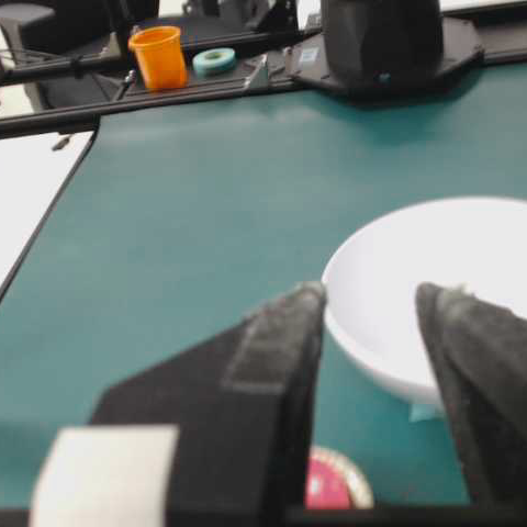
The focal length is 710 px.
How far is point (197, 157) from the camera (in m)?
0.643
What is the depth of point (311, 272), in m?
0.484
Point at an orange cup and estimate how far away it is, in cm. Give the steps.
Location: (156, 46)
Edges: (137, 61), (182, 55)
Size in pixels = √((182 − 137)² + (61 − 55)²) = 45 px
Real size ≈ 4.8 cm
Distance from the camera = focal length × real size ÷ size in pixels = 710 × 4.8 ÷ 45 = 75.7 cm
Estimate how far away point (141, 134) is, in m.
0.700
